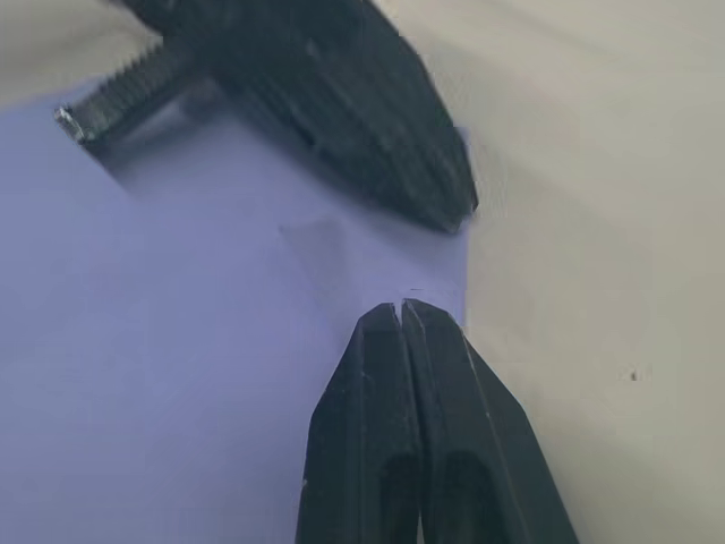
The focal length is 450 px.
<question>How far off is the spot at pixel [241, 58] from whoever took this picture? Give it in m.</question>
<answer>0.109 meters</answer>
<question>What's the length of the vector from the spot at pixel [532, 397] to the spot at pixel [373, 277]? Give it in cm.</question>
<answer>4.5 centimeters</answer>
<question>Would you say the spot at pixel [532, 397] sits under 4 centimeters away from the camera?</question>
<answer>no</answer>
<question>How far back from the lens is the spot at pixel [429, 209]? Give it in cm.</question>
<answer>11.4 centimeters</answer>
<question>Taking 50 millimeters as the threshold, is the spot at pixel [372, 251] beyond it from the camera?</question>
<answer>yes</answer>
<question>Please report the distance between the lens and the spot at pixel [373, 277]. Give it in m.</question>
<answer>0.107 meters</answer>
